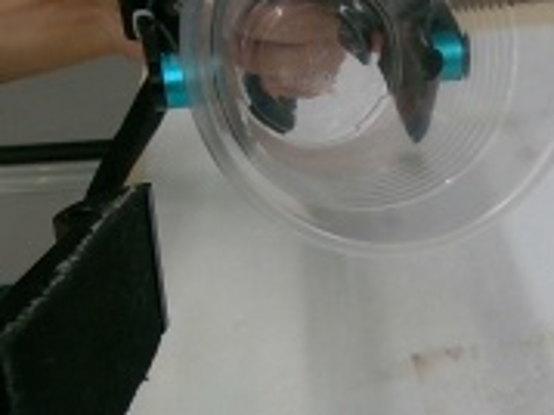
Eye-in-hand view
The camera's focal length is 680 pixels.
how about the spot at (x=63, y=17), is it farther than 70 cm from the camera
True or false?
False
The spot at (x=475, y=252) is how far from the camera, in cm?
34.8 cm or so.
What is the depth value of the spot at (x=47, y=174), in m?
Looks like 1.588 m.
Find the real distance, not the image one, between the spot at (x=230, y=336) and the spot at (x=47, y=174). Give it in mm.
Just about 1358 mm.
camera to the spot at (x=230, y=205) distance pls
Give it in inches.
It's 15.9 in away.
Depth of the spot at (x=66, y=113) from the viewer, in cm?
Its depth is about 178.5 cm.
